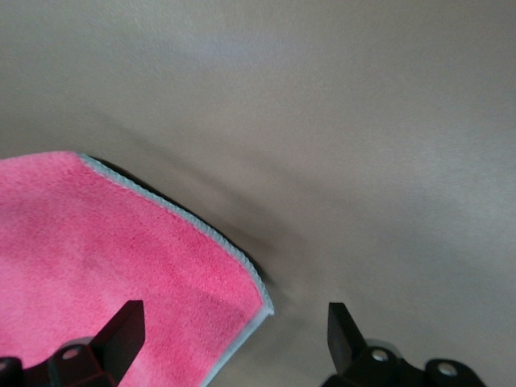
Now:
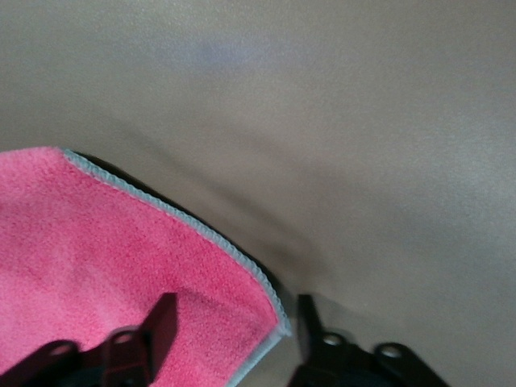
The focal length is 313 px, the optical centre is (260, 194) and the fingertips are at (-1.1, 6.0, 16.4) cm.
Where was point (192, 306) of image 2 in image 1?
[187, 292]
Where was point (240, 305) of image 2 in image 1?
[230, 291]
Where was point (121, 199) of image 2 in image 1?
[129, 197]
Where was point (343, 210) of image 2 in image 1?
[322, 211]
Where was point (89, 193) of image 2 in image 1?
[101, 192]
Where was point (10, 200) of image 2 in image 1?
[31, 197]
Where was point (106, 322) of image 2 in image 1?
[110, 307]
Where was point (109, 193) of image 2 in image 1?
[118, 192]
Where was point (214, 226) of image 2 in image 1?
[208, 222]
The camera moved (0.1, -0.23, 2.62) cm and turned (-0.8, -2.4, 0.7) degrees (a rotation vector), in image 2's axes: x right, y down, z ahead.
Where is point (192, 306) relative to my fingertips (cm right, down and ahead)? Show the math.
Match in image 1: (187, 292)
Lens distortion: small
With the camera's turn undone = (187, 292) rotated by (0.8, 2.4, -0.7) degrees = (202, 287)
Shift in y = 287 - 306 = -19 px
Pixels from centre = 287 - 194 = 93 px
Depth = (focal length × move down - pixels from centre × move ahead) / shift = (313 × (-0.23) - 93 × 2.62) / (-19) = (-71.99 - 243.66) / (-19) = -315.65 / (-19) = 16.6 cm
Right of the camera = (x - centre x) × depth / focal length = (192 - 260) × 16.6 / 313 = -3.6 cm
Down from the camera = (y - centre y) × depth / focal length = (306 - 194) × 16.6 / 313 = 5.9 cm
Offset = (right, down, depth) - fingertips = (-3.6, 5.9, 16.6) - (-1.1, 6.0, 16.4) = (-2.5, -0.1, 0.2) cm
Is that point where the fingertips would close? maybe
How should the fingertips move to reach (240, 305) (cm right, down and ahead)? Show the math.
Match in image 1: (230, 291)
Lens distortion: small
With the camera's turn undone = (230, 291) rotated by (0.8, 2.4, -0.7) degrees = (244, 286)
Shift in y = 286 - 305 = -19 px
Pixels from centre = 286 - 194 = 92 px
Depth = (focal length × move down - pixels from centre × move ahead) / shift = (313 × (-0.23) - 92 × 2.62) / (-19) = (-71.99 - 241.04) / (-19) = -313.03 / (-19) = 16.5 cm
Right of the camera = (x - centre x) × depth / focal length = (240 - 260) × 16.5 / 313 = -1.1 cm
Down from the camera = (y - centre y) × depth / focal length = (305 - 194) × 16.5 / 313 = 5.9 cm
Offset = (right, down, depth) - fingertips = (-1.1, 5.9, 16.5) - (-1.1, 6.0, 16.4) = (0.0, -0.1, 0.1) cm
Is that point where the fingertips would close? yes
